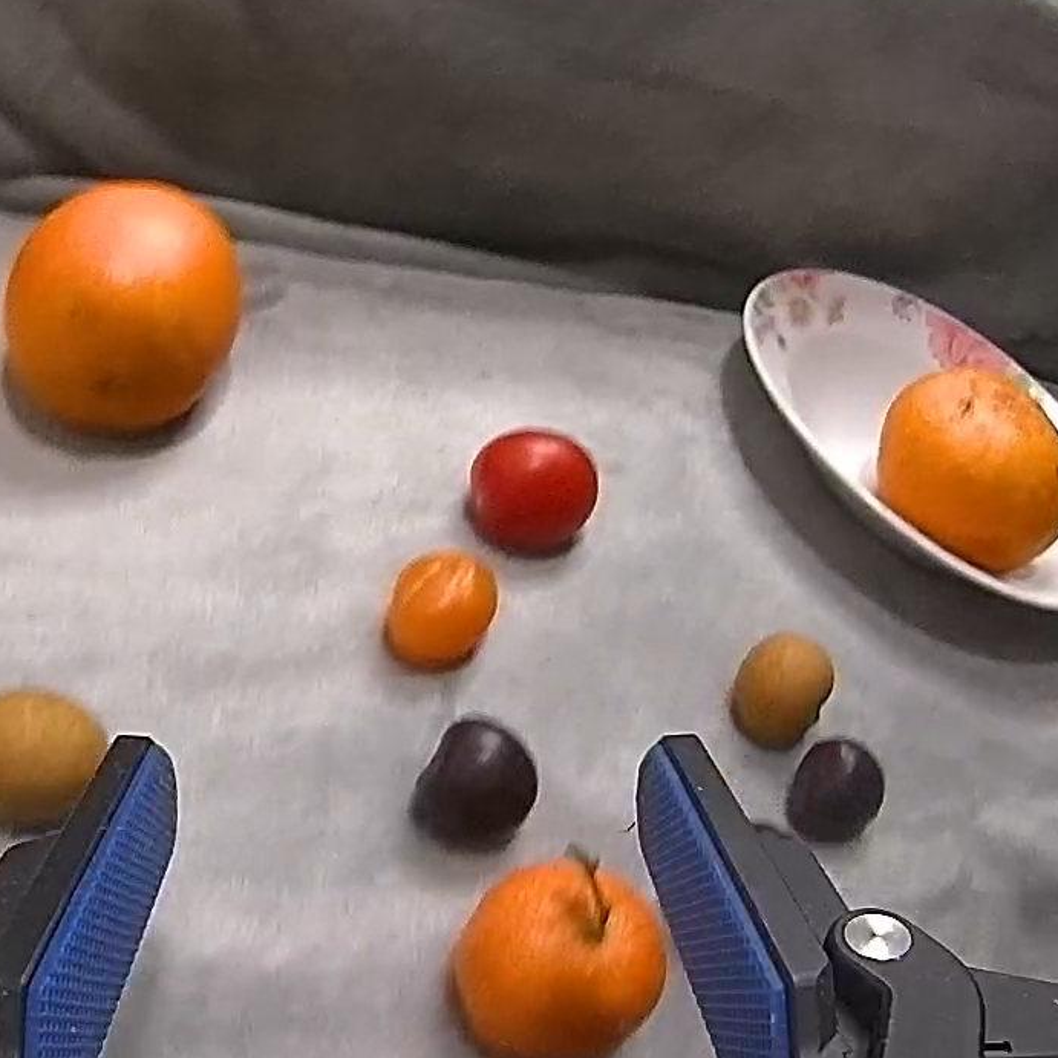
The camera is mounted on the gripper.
Cutting a taut straight cable from the camera to each object, which object, the stemmed mandarin at pixel (558,963) or the small mandarin at pixel (438,611), gets the longer cable? the small mandarin
If the picture were flipped upside down, would the stemmed mandarin at pixel (558,963) be above the dark plum? yes
